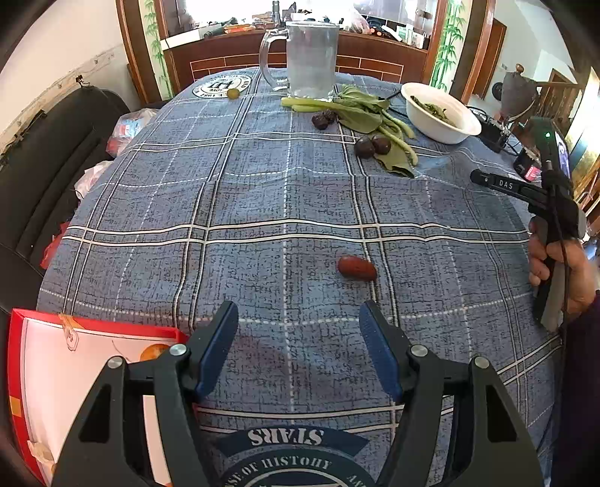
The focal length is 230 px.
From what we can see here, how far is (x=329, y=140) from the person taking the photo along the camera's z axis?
270 mm

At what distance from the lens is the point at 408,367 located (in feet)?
0.214

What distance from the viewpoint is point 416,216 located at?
206 mm

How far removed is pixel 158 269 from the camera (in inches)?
6.89

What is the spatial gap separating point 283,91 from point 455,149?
308mm

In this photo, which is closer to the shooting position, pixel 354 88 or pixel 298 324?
pixel 298 324

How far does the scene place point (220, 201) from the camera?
8.36 inches

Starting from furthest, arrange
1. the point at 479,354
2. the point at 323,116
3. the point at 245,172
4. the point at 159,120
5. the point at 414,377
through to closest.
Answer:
the point at 159,120 > the point at 323,116 > the point at 245,172 > the point at 479,354 > the point at 414,377

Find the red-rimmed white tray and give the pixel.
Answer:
[75,330]

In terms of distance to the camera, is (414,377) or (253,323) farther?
(253,323)

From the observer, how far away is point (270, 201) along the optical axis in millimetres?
211

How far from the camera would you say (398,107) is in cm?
34.5

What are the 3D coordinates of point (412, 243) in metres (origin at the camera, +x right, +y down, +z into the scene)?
(0.104, -0.003, 0.190)

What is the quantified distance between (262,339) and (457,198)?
259 millimetres

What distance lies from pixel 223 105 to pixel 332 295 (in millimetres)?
355

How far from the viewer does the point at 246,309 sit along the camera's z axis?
6.29 inches

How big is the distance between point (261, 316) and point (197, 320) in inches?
1.92

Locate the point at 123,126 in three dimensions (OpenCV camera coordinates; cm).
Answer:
(-63.6, -43.9, 57.4)
